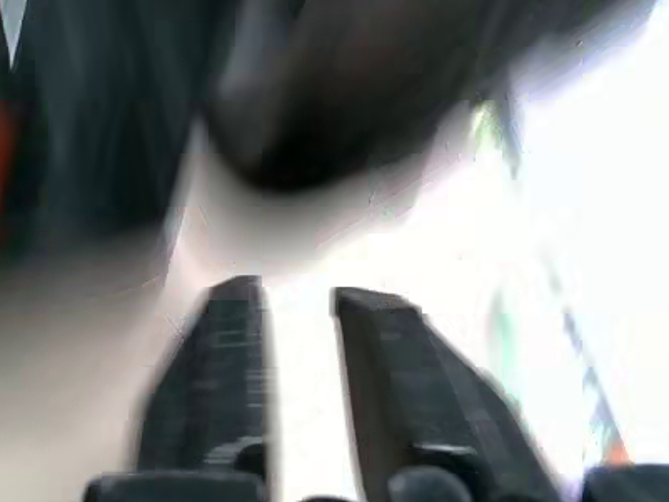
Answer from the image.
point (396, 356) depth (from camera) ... 81 millimeters.
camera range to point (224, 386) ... 74 millimeters.
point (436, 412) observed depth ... 74 millimeters.
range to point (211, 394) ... 73 millimeters.
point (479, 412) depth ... 75 millimeters.
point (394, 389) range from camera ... 75 millimeters.
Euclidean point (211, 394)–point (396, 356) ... 23 millimeters.
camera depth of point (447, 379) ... 79 millimeters.
